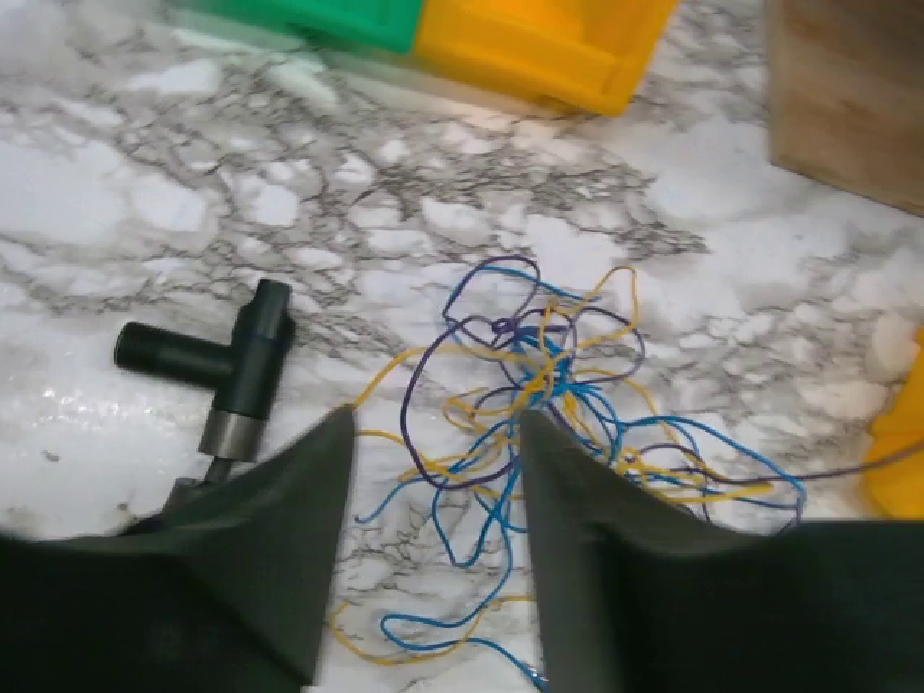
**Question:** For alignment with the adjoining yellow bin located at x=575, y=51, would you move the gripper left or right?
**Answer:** right

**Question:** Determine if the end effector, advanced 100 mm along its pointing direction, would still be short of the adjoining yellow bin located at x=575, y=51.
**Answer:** yes

